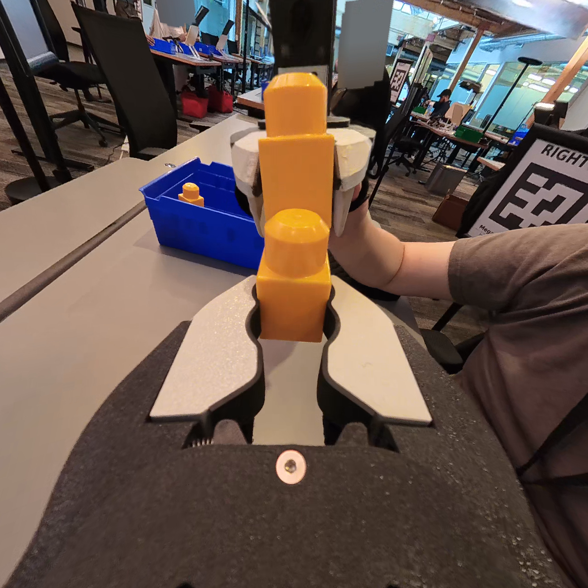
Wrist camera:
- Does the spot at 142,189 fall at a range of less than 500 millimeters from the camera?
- Yes.
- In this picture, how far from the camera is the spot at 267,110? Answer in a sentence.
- The camera is separated from the spot at 267,110 by 10 centimeters.
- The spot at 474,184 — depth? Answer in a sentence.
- From where the picture was taken, the spot at 474,184 is about 440 centimeters away.
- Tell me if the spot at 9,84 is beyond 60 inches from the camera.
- Yes.
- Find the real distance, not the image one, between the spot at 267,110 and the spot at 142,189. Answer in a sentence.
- The actual distance between the spot at 267,110 and the spot at 142,189 is close to 37 centimeters.
